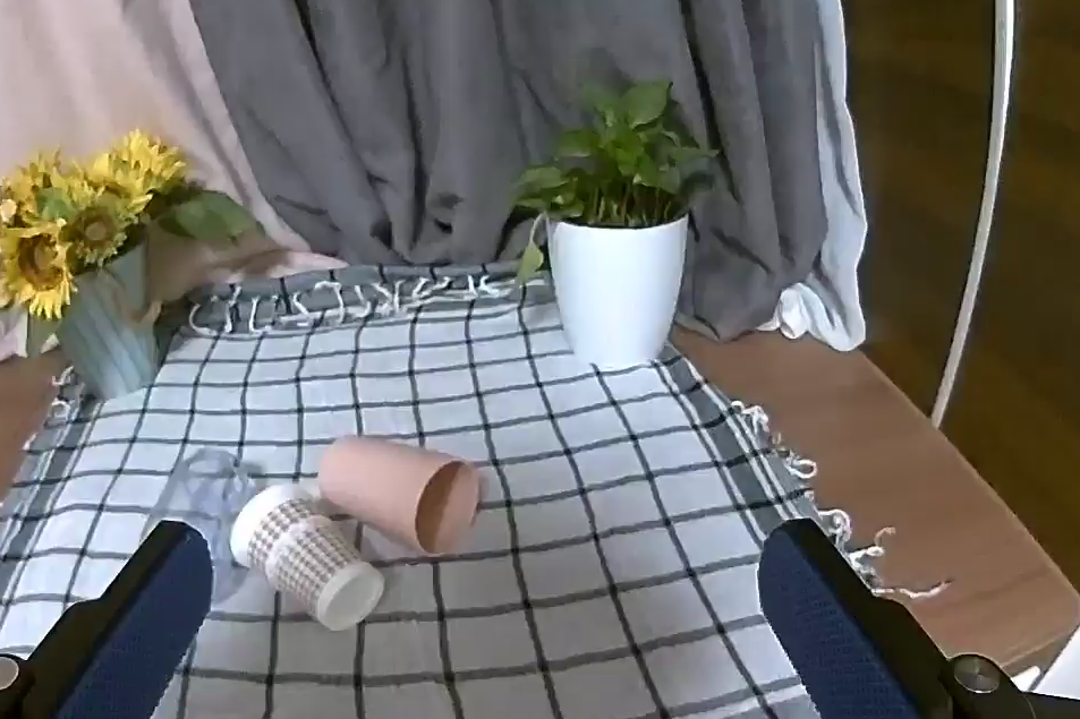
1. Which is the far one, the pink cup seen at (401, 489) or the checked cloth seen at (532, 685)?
Out of the pink cup seen at (401, 489) and the checked cloth seen at (532, 685), the one further from the camera is the pink cup.
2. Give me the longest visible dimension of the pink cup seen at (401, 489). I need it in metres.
In the real world, the longest dimension of the pink cup seen at (401, 489) is about 0.122 m.
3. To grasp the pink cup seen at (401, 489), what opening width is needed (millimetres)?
For the pink cup seen at (401, 489), the width is 68 mm.
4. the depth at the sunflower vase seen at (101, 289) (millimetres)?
In this image, the depth of the sunflower vase seen at (101, 289) is roughly 637 mm.
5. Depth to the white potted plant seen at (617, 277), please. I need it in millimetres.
The estimated depth of the white potted plant seen at (617, 277) from the camera is 641 mm.
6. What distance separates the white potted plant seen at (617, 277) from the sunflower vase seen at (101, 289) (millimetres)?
Between the white potted plant seen at (617, 277) and the sunflower vase seen at (101, 289), the distance is 514 mm.
